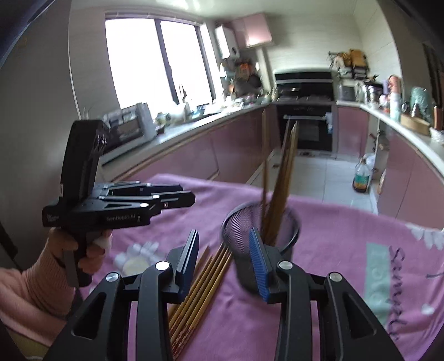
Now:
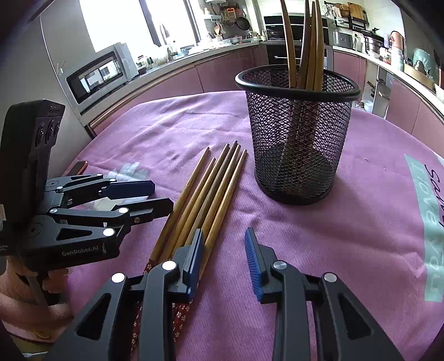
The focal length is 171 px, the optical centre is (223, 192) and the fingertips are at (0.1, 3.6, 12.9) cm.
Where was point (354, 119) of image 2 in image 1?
[326, 215]
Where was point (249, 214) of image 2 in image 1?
[228, 296]
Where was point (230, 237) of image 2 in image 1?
[214, 309]
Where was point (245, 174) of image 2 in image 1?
[229, 271]
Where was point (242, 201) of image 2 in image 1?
[224, 288]
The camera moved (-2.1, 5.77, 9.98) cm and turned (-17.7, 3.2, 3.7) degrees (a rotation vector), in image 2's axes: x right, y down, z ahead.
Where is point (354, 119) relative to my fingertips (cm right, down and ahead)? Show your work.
Same point in image 1: (326, 215)
Lens distortion: too large to triangulate
Estimated depth ≈ 18.5 cm
Right of the camera ≈ 20.1 cm
Down from the camera ≈ -11.2 cm
Offset = (right, down, depth) − fingertips = (20.1, -11.2, 18.5) − (0.1, 3.6, 12.9) = (20.0, -14.8, 5.6) cm
Between the fingers? no
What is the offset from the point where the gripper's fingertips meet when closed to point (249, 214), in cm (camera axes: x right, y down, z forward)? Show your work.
Same point in image 1: (228, 296)
Lens distortion: too large to triangulate
Estimated depth ≈ 14.0 cm
Right of the camera = (x − centre x) × depth ÷ focal length = (249 − 223) × 14.0 ÷ 171 = 2.1 cm
Down from the camera = (y − centre y) × depth ÷ focal length = (214 − 192) × 14.0 ÷ 171 = 1.8 cm
Offset = (right, down, depth) − fingertips = (2.1, 1.8, 14.0) − (0.1, 3.6, 12.9) = (2.0, -1.8, 1.1) cm
Between the fingers? no
